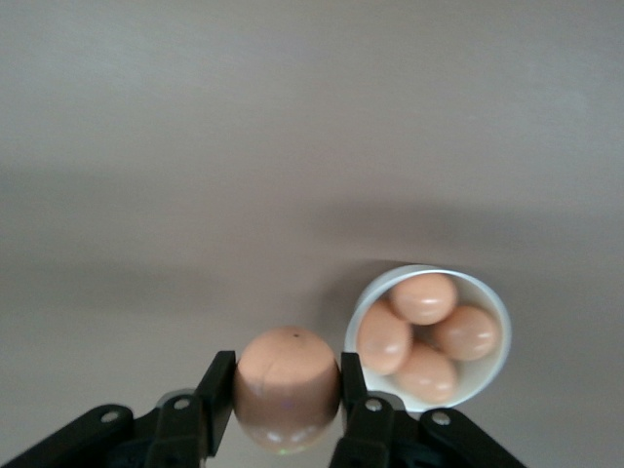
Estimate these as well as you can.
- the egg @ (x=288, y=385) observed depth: 14 cm
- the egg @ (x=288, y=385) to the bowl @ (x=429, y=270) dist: 17 cm
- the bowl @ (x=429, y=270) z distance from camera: 27 cm
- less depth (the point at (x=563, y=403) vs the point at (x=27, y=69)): the point at (x=27, y=69)
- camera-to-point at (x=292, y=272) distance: 31 cm
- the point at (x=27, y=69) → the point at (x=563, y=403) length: 52 cm
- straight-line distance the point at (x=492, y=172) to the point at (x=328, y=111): 14 cm
